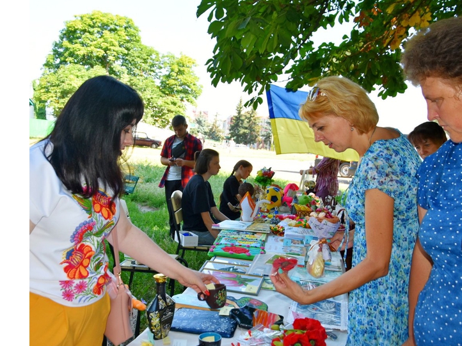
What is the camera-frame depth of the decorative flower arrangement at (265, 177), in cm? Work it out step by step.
Edges: (263, 167), (263, 189)
True size across the view ≈ 27.2 cm
Size in pixels = 189 − 167 = 22 px
Focal length ≈ 410 px
Distance from the camera = focal length × true size ÷ size in pixels = 410 × 27.2 ÷ 22 = 506.9 cm
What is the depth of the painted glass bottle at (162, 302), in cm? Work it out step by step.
Edges: (166, 276), (153, 339)
True size across the view ≈ 24.0 cm
Size in pixels = √((166 − 153)² + (339 − 276)²) = 64 px
Distance from the camera = focal length × true size ÷ size in pixels = 410 × 24.0 ÷ 64 = 153.8 cm
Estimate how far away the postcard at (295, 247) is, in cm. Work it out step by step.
Edges: (282, 248), (306, 248)
True size across the view ≈ 19.3 cm
Size in pixels = 306 − 282 = 24 px
Distance from the camera = focal length × true size ÷ size in pixels = 410 × 19.3 ÷ 24 = 329.7 cm
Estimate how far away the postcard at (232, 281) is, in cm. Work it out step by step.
Edges: (201, 271), (262, 280)
True size across the view ≈ 34.3 cm
Size in pixels = √((262 − 201)² + (280 − 271)²) = 62 px
Distance from the camera = focal length × true size ÷ size in pixels = 410 × 34.3 ÷ 62 = 226.8 cm
